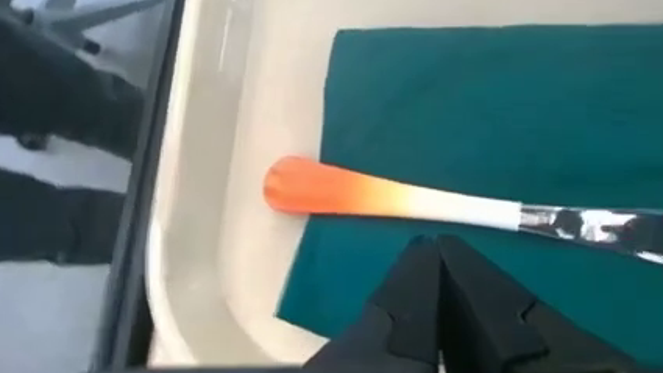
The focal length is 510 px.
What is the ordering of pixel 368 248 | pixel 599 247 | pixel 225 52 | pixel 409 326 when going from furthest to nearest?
pixel 225 52
pixel 368 248
pixel 599 247
pixel 409 326

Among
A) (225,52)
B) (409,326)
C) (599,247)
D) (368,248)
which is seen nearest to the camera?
(409,326)

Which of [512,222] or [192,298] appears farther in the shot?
[192,298]

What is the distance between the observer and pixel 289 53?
220mm

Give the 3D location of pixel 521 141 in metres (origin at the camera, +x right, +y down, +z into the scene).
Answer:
(0.066, -0.016, 0.169)

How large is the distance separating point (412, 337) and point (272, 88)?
17.2cm

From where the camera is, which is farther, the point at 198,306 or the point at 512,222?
the point at 198,306

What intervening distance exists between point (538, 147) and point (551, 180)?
12 mm

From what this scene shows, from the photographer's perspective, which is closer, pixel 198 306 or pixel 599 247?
pixel 599 247

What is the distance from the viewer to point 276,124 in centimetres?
21.6

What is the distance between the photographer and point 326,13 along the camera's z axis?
0.704 ft

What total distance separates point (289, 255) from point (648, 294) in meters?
0.13

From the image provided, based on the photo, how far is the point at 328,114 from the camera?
0.20m

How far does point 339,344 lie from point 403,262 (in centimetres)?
3.0

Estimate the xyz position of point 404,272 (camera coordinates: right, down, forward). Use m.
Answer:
(0.013, 0.015, 0.087)

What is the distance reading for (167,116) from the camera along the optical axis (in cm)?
22.4

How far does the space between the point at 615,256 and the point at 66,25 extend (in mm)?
1243

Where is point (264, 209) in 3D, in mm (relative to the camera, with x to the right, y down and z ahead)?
(-27, 9, 212)

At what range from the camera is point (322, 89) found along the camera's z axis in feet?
0.69

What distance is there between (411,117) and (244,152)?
7.5 cm

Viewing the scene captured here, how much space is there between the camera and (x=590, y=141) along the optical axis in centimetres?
15.9

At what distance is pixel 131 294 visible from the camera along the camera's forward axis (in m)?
0.23

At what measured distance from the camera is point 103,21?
3.847 feet
